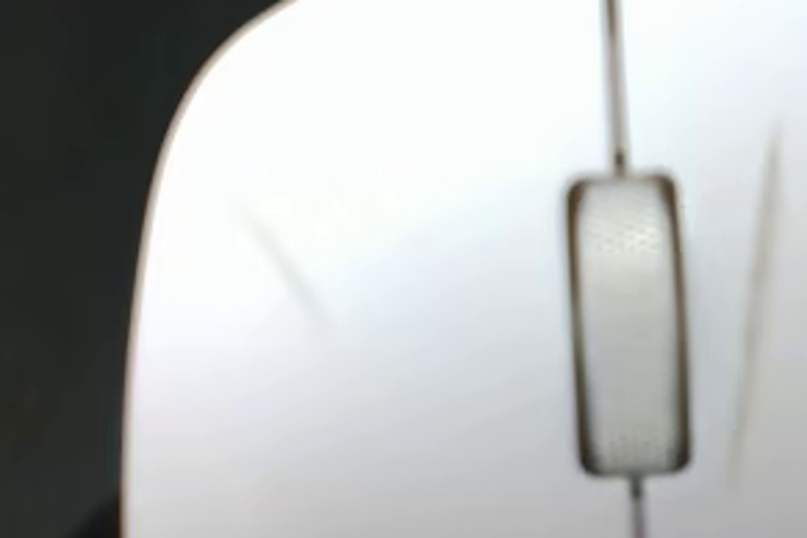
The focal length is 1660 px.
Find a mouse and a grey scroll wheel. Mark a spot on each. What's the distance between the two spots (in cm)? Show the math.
Mouse: pixel (636, 403), depth ≈ 10.1 cm
Grey scroll wheel: pixel (625, 217), depth ≈ 10.2 cm
Offset across the image ≈ 1.1 cm
Depth offset = 10.2 - 10.1 = 0.1 cm
Total distance = sqrt(offset across the image^2 + depth offset^2) = sqrt(1.1^2 + 0.1^2) = 1.1 cm
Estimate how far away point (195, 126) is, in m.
0.103
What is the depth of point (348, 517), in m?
0.101
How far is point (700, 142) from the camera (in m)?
0.103
